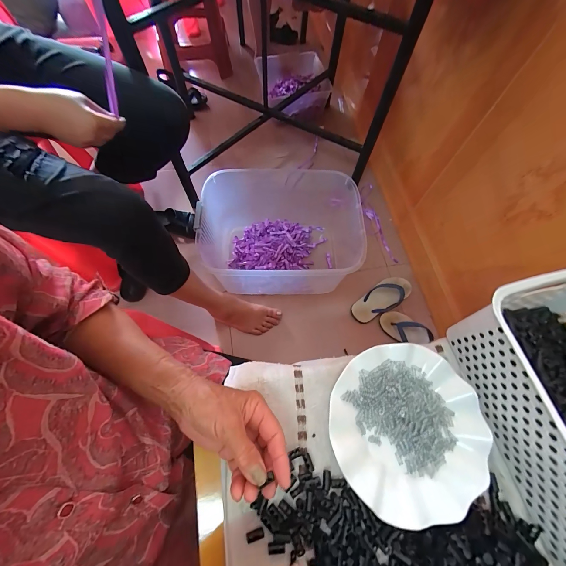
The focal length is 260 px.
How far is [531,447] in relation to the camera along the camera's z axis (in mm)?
268

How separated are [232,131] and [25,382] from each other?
126.8 cm

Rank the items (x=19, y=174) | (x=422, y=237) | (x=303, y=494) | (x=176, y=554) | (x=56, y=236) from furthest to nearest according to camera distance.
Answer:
(x=422, y=237), (x=56, y=236), (x=19, y=174), (x=176, y=554), (x=303, y=494)

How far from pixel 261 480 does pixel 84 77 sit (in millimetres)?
712

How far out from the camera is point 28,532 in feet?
0.70

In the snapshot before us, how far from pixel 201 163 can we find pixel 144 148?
34.5 centimetres

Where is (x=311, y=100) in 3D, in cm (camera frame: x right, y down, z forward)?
(12.2, -79.7, 113.3)

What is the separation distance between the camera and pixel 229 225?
0.95 meters

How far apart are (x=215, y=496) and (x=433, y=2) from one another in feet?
3.33

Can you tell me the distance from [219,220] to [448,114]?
0.77m

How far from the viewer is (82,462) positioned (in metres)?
0.24

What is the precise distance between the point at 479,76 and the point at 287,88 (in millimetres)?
817

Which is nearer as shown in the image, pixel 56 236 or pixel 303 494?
pixel 303 494

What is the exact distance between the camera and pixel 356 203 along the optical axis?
0.76m

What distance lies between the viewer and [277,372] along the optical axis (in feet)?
1.16

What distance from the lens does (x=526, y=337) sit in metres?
0.32

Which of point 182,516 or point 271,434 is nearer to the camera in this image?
point 271,434

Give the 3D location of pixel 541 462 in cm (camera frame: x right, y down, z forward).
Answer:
(26.0, 17.9, 26.1)

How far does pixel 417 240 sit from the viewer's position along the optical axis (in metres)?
0.96

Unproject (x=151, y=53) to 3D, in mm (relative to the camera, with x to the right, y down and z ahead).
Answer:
(-680, -1186, 1347)

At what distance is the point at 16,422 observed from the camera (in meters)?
0.21

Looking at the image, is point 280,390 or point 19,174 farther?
point 19,174

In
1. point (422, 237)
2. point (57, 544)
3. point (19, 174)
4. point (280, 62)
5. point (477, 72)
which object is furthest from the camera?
point (280, 62)
